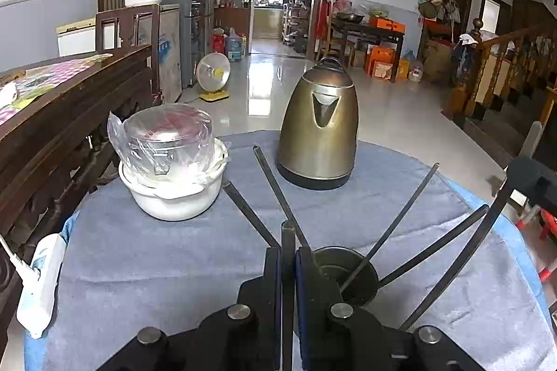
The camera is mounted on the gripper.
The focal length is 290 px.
- If this were one lens of a stereo pair, which would show the smaller disparity between left and right images: the brass-coloured kettle or the dark cup?
- The brass-coloured kettle.
- Which way should the camera pan to push the white bowl near [172, 198] further from the centre of the view, left or right?
- Right.
- If the camera were focused on the brass-coloured kettle, would switching to the dark cup mean focusing nearer?
- Yes.
